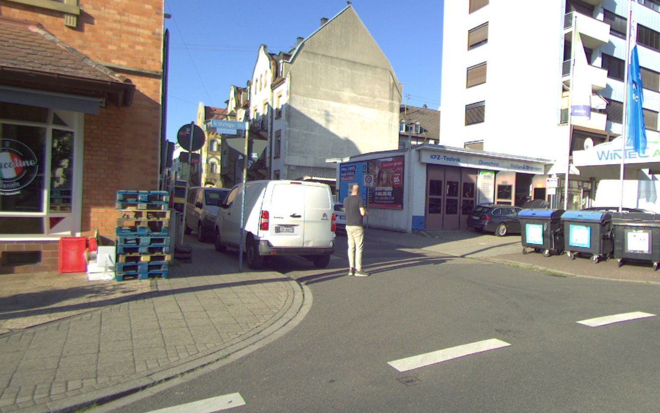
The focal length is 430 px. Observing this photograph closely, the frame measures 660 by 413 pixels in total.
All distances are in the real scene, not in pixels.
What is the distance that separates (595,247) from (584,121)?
15.7m

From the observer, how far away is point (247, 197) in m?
9.97

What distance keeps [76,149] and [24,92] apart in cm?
155

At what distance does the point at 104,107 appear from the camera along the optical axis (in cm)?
851

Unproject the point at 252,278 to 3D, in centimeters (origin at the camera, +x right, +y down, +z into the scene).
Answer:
(-141, 128, 813)

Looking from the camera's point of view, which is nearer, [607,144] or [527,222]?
[527,222]

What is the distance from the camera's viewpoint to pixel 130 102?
28.5 feet

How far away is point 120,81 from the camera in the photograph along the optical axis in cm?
705

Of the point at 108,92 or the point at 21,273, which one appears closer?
the point at 21,273

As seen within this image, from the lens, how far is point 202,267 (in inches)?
345

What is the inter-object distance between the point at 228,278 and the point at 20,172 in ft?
12.7

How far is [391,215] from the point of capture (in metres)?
22.4

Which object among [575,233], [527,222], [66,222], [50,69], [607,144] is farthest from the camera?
[607,144]

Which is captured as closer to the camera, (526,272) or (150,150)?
(150,150)

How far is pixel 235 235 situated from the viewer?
34.6 ft

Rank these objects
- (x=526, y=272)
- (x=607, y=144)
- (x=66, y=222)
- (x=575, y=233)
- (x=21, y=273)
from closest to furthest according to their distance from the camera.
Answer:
(x=21, y=273) → (x=66, y=222) → (x=526, y=272) → (x=575, y=233) → (x=607, y=144)

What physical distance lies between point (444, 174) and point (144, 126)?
16.1m

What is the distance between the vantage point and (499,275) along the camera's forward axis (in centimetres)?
882

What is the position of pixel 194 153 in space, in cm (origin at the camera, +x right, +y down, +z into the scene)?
(-304, -116, 1003)

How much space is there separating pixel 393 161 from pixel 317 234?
43.6ft

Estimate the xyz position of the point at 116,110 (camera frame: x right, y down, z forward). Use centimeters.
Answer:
(-403, -175, 857)

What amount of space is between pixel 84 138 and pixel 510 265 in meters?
9.98

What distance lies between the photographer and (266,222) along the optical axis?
923 cm
